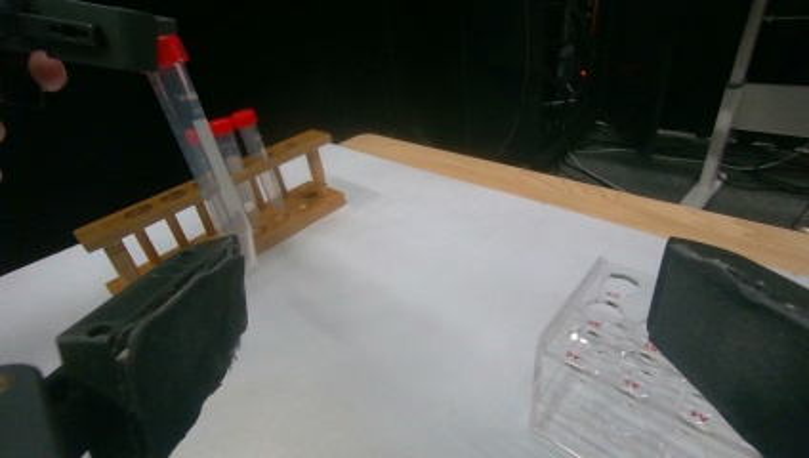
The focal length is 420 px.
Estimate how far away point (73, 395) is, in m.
0.06
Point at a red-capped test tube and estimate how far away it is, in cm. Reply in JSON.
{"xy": [170, 81], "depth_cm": 18.4}
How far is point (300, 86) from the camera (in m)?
1.38
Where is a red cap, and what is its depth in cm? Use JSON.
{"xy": [172, 54], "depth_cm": 18.1}
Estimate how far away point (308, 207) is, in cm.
46.2
